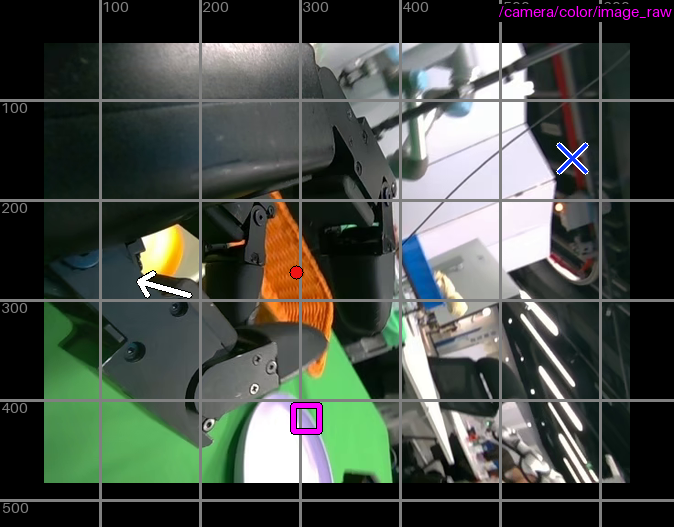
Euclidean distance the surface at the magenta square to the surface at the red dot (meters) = 0.21
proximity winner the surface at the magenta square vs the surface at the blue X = surface at the magenta square
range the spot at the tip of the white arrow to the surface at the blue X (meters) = 4.73
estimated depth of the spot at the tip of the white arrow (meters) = 0.07
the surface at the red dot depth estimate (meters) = 0.54
